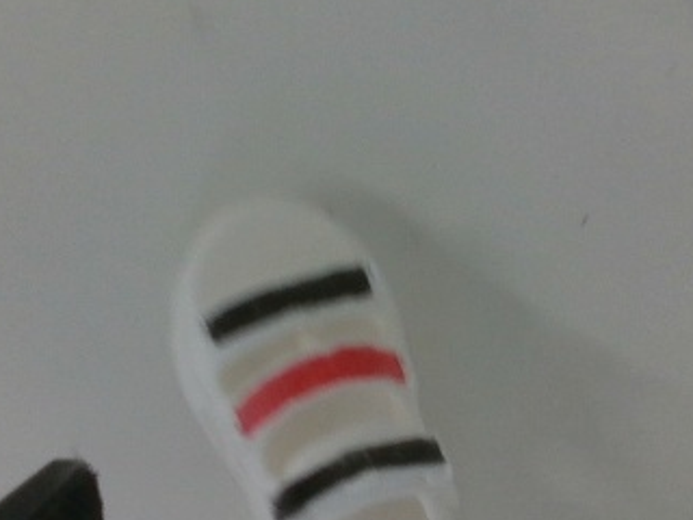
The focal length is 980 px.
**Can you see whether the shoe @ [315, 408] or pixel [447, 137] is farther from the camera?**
pixel [447, 137]

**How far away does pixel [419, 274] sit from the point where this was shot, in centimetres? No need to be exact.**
about 28 cm

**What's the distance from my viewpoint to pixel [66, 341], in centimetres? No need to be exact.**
about 26 cm

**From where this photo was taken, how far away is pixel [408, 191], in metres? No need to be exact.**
about 0.28 m

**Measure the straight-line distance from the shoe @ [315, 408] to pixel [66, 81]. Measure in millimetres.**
about 118 mm

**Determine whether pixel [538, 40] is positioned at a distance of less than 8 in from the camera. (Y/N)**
N

